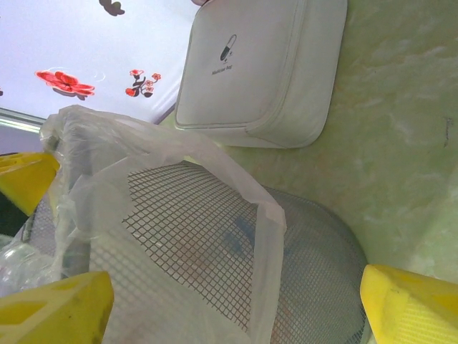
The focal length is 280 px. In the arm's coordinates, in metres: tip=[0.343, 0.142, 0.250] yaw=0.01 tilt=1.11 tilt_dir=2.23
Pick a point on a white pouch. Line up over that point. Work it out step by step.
White pouch: at (258, 82)
Going straight down, the gripper lands at: (454, 273)
Offset right in the image ≈ -0.113 m
Offset up in the image ≈ 0.219 m
Image right, in the arm's axes = (cos(yaw), sin(yaw)) = (cos(0.01), sin(0.01)) = (1.000, 0.010)
Image up, in the arm's axes = (-sin(yaw), cos(yaw)) = (-0.010, 1.000)
Move = offset right × image right + offset up × image up = -0.113 × (1.000, 0.010) + 0.219 × (-0.010, 1.000) = (-0.115, 0.218) m
New position = tip + move = (0.343, 0.142) + (-0.115, 0.218) = (0.228, 0.360) m
Distance to move = √((-0.115)² + 0.218²) = 0.246 m
Lined up to begin with (within 0.02 m)? 0.246 ≥ 0.02, so no
